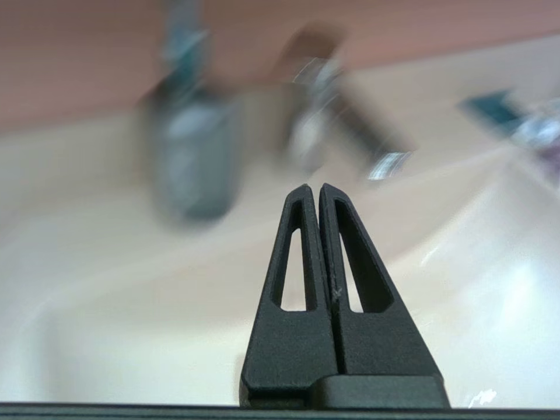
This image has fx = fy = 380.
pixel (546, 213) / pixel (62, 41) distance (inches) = 21.7
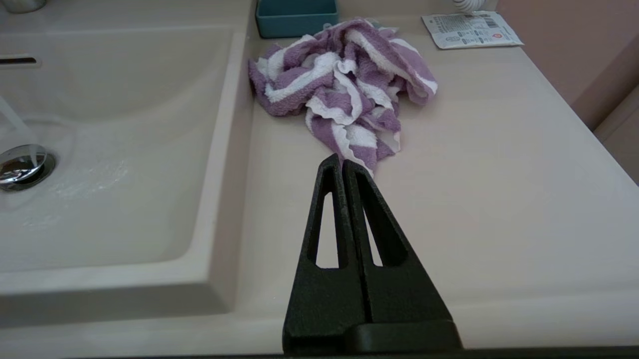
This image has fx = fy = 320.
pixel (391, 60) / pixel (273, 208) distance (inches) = 7.7
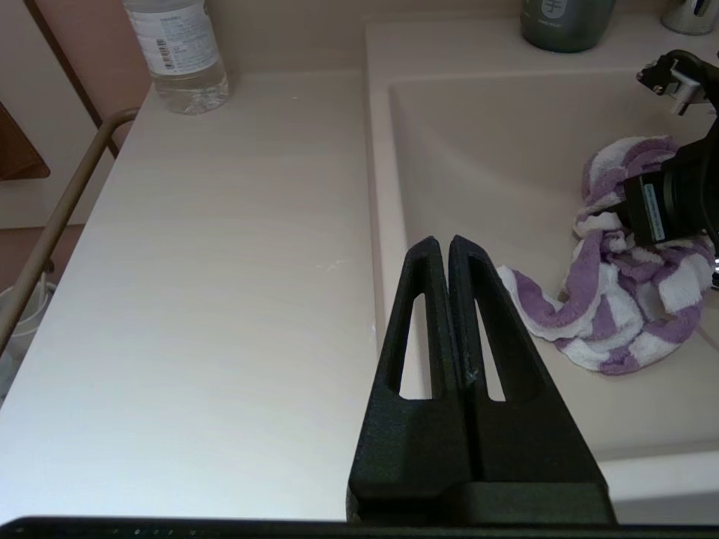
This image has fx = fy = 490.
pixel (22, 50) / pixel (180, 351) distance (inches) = 15.6
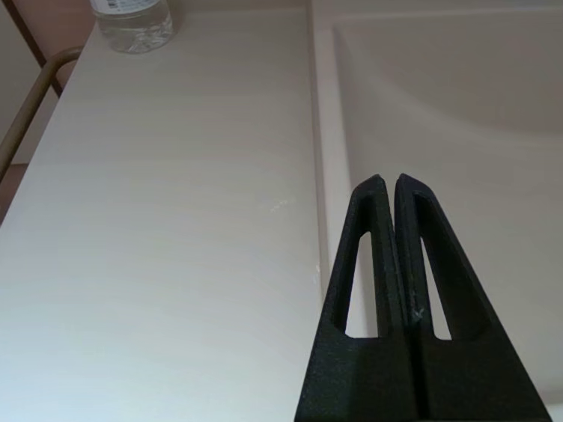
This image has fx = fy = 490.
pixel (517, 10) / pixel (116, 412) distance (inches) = 16.3
